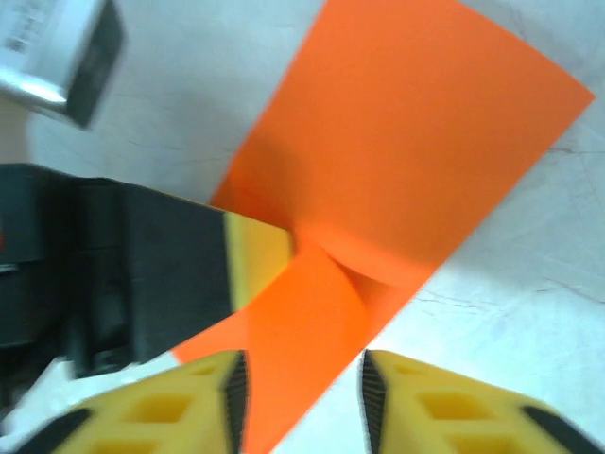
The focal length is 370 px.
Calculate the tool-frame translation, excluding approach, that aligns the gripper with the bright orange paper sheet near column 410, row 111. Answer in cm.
right: 4.1 cm, up: 5.0 cm

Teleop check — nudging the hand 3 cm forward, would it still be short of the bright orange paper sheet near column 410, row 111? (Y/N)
Y

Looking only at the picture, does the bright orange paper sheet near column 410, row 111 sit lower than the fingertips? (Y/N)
N

